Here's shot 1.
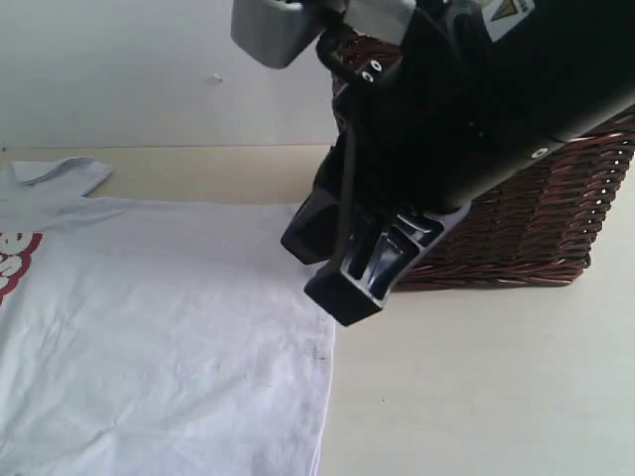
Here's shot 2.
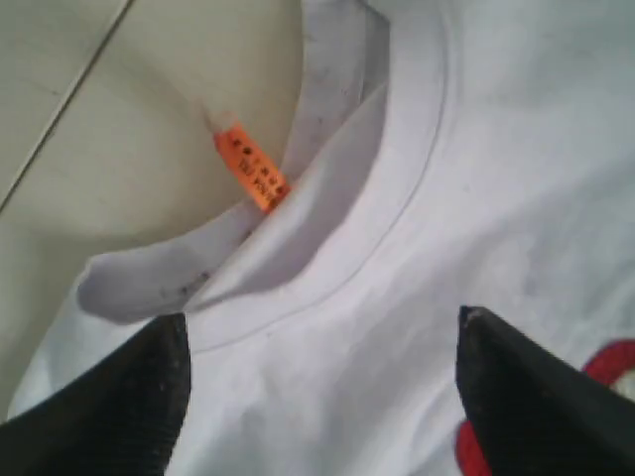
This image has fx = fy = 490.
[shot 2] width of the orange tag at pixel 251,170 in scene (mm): 13
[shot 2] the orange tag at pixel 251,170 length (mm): 34
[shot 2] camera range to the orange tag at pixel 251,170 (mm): 180
